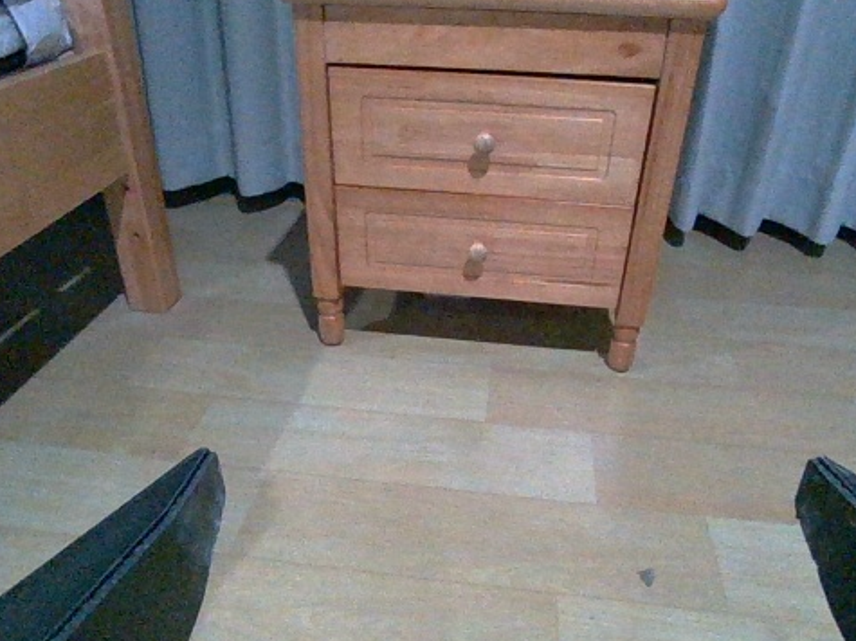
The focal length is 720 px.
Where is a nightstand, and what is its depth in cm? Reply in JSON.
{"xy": [498, 99], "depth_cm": 81.0}
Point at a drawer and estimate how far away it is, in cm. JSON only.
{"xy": [505, 135], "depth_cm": 82.9}
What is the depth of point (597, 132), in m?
0.809
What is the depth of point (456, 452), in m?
0.846
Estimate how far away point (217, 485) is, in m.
0.100
